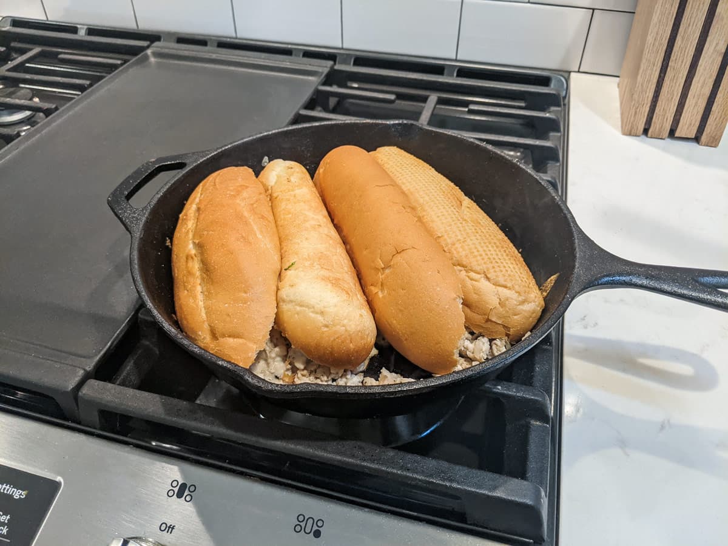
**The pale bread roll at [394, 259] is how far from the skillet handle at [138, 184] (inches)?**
About 7.0 inches.

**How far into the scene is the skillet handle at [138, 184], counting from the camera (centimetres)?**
Maybe 51.4 centimetres.

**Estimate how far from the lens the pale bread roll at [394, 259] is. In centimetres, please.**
The depth is 48.0 centimetres.

